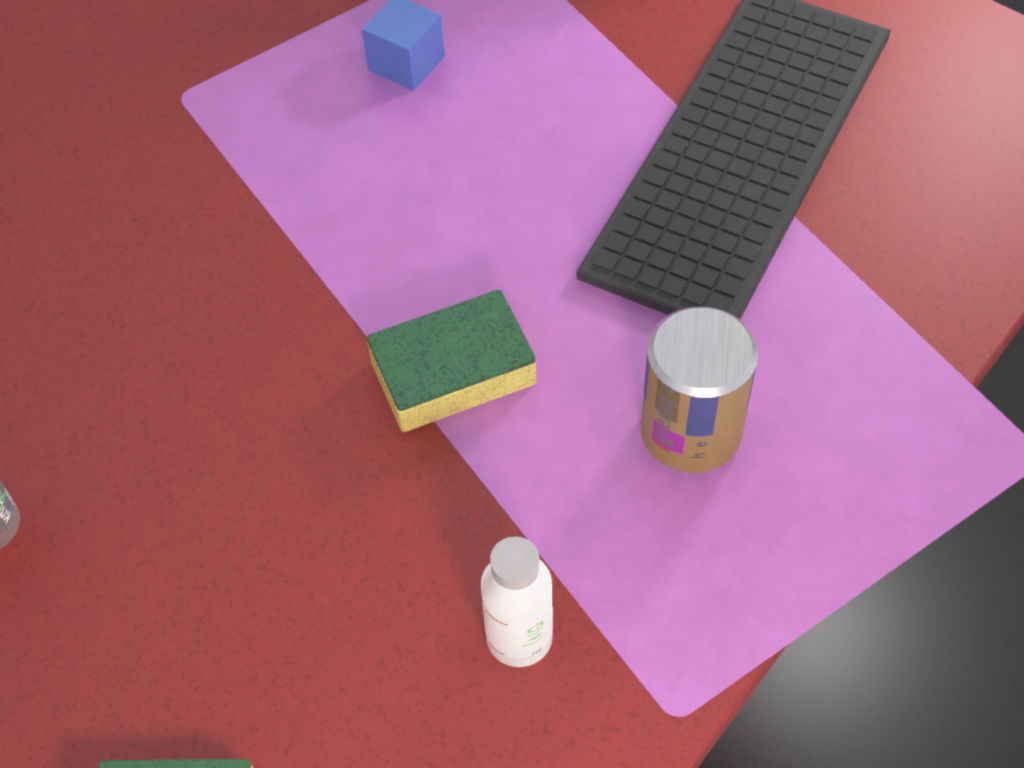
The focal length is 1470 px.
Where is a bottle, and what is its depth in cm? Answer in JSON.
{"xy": [517, 603], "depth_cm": 91.0}
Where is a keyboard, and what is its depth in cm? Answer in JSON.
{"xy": [735, 159], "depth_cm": 119.9}
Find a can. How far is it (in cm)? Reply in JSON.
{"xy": [697, 388], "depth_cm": 97.0}
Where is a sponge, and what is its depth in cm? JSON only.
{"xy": [452, 360], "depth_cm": 107.7}
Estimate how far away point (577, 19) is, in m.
1.317
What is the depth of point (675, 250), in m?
1.150
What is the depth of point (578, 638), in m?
0.994
